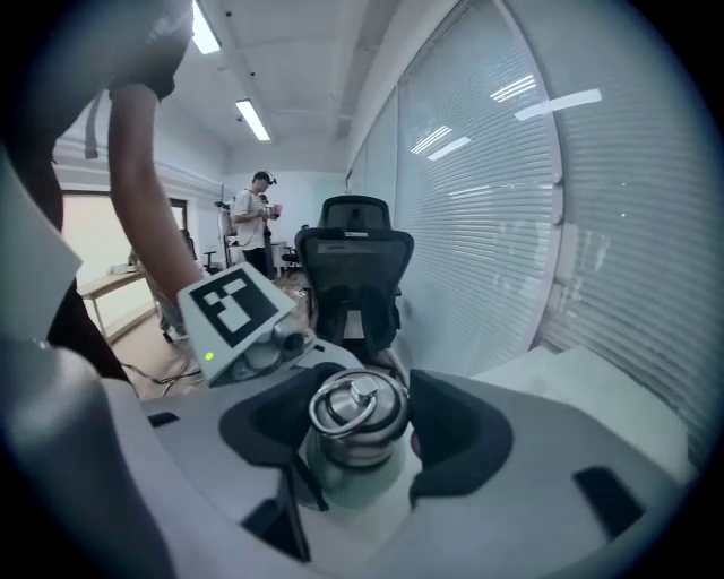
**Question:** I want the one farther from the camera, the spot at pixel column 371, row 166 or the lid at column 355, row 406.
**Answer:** the spot at pixel column 371, row 166

